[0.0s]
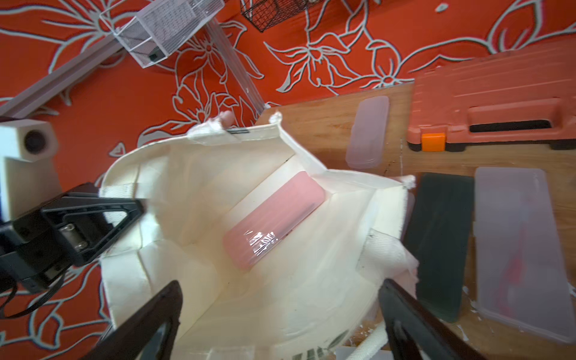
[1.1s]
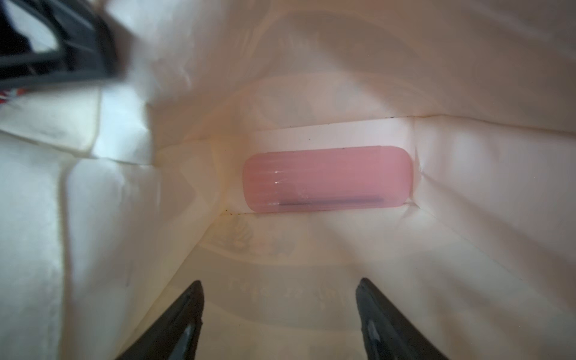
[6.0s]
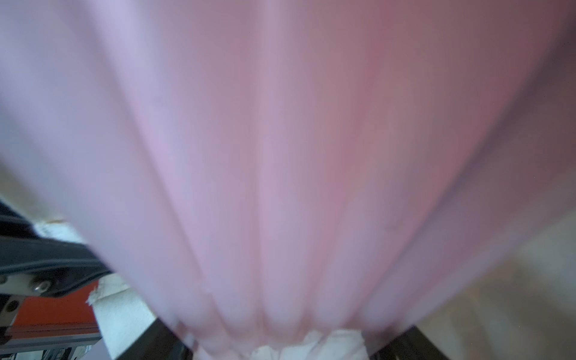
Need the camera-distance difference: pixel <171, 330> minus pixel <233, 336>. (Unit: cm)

-6.0

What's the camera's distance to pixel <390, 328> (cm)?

6.1

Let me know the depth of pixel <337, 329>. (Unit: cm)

8.2

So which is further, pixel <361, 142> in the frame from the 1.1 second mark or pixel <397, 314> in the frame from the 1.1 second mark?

pixel <361, 142> in the frame from the 1.1 second mark

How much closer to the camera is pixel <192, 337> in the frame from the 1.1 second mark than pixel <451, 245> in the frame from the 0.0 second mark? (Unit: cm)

18.7

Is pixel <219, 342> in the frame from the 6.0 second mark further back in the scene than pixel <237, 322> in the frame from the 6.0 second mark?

no

